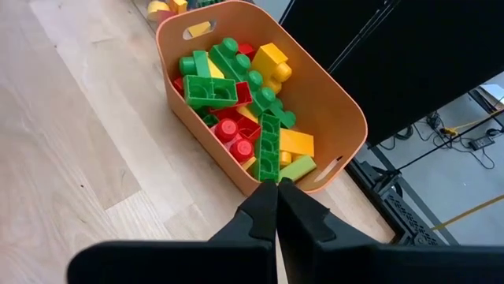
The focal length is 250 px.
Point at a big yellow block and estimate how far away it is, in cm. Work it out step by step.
Location: (270, 58)
Edges: (256, 53), (285, 82)
Span in pixels = √((285 − 256)² + (82 − 53)²) = 41 px
Real span ≈ 6.2 cm
Depth = focal length × real span / span in pixels = 250 × 6.2 / 41 = 37.8 cm
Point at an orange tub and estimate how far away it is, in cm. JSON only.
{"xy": [312, 95], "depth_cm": 39.2}
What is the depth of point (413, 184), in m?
1.703
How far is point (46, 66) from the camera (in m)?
0.356
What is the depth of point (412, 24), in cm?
112.1
